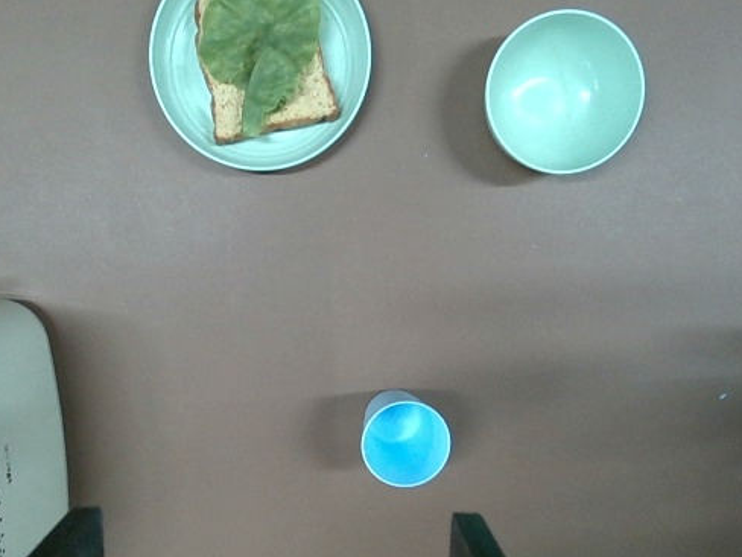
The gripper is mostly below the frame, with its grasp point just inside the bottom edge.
Q1. What's the approach distance from the fingertips to the blue cup at column 406, row 440? Round it.
A1. The remaining forward travel before the fingers are even with the blue cup at column 406, row 440 is 0.42 m.

Q2. What's the sideways correction so the jaws line up with the blue cup at column 406, row 440? Round it.
A2. The lateral shift required before the jaws line up with the blue cup at column 406, row 440 is 0.10 m to the right.

